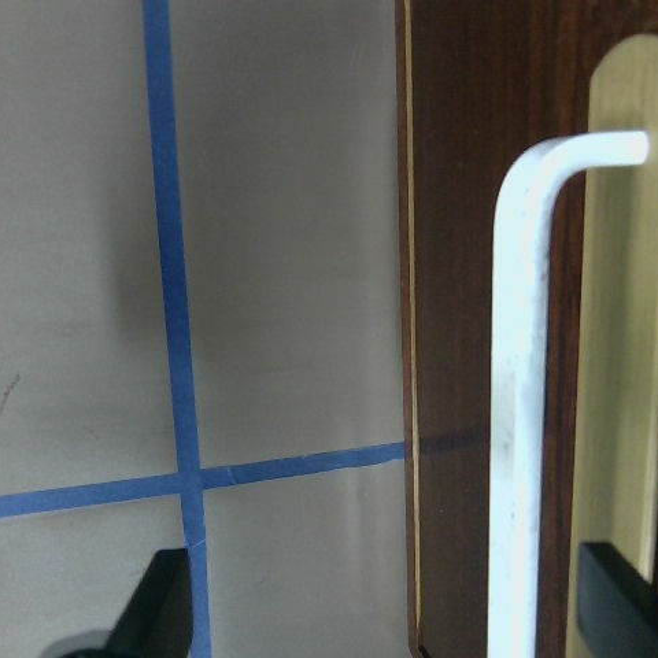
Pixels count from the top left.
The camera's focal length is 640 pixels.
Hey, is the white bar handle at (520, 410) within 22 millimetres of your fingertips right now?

no

